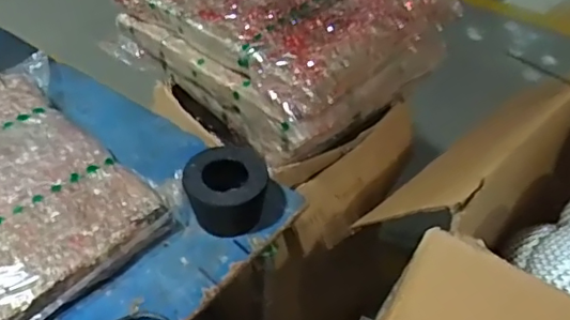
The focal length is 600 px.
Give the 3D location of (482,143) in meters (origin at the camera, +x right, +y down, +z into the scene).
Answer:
(0.432, -0.037, 1.379)

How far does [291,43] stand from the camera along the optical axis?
39.39 inches

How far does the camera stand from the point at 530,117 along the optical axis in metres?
1.224

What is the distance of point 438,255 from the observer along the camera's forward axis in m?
0.840

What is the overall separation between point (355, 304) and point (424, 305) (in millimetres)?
486

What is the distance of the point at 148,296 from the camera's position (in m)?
0.762

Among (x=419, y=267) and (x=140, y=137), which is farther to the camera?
(x=140, y=137)

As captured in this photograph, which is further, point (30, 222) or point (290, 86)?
point (290, 86)

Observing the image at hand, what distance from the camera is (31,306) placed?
2.284 ft

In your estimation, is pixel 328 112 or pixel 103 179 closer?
pixel 103 179

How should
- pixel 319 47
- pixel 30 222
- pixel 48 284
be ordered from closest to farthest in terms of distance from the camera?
pixel 48 284 → pixel 30 222 → pixel 319 47

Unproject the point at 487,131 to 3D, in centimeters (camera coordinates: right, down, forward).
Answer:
(44.1, -6.5, 137.8)

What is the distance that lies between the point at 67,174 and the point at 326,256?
0.645 metres

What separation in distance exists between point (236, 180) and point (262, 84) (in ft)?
0.655

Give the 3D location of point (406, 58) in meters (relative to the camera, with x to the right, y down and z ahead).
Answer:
(0.210, -0.178, 1.072)

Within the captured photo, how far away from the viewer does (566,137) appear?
1298 mm

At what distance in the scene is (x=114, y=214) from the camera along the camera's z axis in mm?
791

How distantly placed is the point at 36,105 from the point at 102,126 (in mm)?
119

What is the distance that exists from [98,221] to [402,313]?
1.415 ft

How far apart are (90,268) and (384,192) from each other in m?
0.653

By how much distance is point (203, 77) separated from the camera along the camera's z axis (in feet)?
3.530

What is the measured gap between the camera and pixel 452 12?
1.128m

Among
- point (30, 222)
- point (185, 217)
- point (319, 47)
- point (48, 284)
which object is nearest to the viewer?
point (48, 284)
